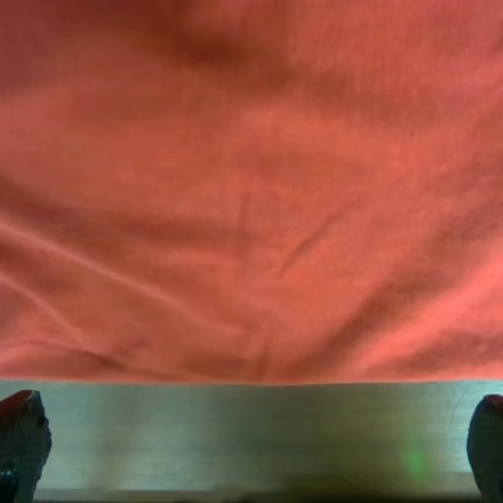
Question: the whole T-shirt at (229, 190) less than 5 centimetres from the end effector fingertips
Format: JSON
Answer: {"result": false}

